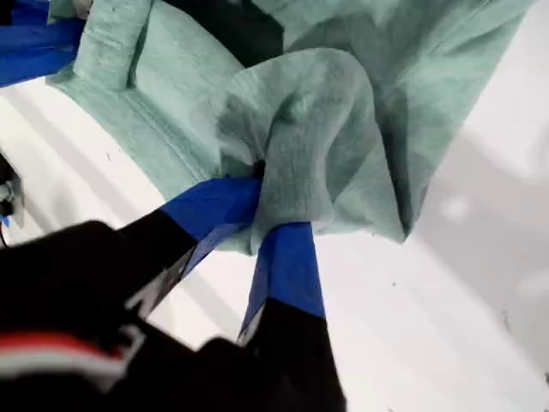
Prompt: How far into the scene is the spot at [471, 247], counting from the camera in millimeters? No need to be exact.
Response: 174

